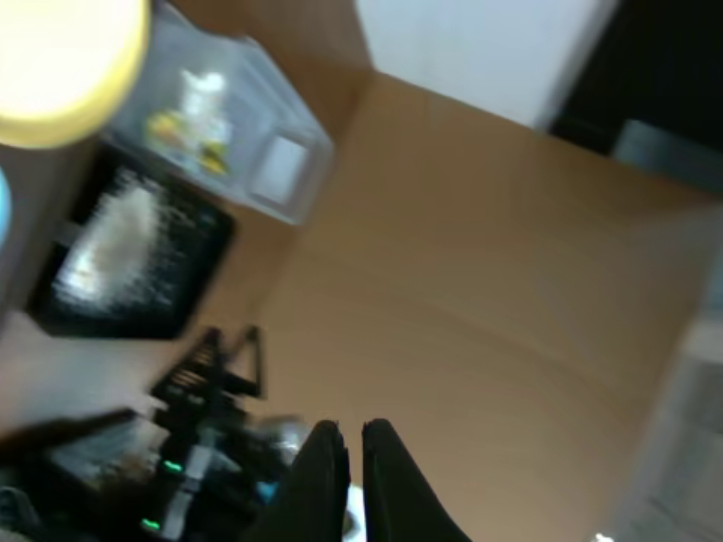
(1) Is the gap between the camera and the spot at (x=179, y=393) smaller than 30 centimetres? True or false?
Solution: false
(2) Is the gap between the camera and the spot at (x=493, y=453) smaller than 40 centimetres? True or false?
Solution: false
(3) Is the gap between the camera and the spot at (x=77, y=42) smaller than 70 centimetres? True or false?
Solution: true
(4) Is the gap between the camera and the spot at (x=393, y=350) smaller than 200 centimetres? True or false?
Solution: true
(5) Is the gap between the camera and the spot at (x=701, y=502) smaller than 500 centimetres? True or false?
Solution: true
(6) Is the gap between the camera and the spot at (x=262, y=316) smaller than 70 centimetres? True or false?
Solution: false
